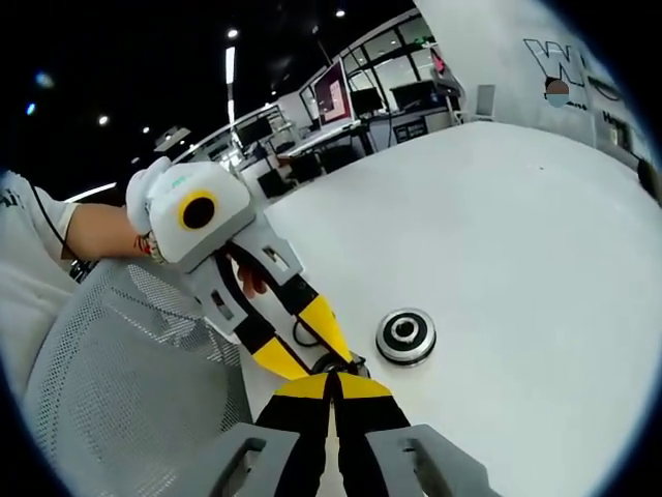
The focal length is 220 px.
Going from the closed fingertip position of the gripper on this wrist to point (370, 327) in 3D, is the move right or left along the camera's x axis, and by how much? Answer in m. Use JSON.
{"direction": "right", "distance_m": 0.028}

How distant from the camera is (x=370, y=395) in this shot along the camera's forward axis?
0.081 metres

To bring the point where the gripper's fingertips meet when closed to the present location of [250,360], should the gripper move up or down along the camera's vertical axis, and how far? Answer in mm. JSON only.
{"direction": "down", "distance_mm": 32}

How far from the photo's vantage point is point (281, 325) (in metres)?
0.215

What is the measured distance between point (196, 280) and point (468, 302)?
20.9 cm

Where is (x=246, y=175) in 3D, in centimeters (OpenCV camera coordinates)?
(-149.5, -156.4, 337.6)

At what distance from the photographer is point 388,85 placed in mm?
2794

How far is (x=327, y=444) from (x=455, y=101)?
2.678m

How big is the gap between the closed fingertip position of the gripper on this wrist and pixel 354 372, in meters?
0.015

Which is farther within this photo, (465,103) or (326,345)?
(465,103)

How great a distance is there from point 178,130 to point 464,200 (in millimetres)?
5233

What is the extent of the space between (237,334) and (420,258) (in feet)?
0.602

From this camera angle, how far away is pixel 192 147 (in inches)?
159.72

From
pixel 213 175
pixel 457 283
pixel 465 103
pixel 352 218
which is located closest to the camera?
pixel 213 175

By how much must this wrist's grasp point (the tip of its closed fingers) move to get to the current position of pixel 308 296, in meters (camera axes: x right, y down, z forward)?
(-0.020, -0.040, 0.023)

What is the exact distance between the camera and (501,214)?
0.212 m

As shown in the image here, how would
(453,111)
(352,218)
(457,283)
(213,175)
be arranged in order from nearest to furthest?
(213,175), (457,283), (352,218), (453,111)

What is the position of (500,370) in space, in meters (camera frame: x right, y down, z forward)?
(0.113, 0.071, 0.103)

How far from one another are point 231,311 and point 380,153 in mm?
652

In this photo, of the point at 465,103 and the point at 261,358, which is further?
the point at 465,103

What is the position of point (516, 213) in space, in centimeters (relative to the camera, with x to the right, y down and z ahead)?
(23.5, -6.6, 20.1)

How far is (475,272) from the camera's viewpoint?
17.2 centimetres

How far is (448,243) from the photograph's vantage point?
0.214 m

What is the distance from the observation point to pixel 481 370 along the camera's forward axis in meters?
0.111

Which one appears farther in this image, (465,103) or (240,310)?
(465,103)

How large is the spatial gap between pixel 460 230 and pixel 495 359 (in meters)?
0.158

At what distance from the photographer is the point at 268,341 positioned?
0.132 meters
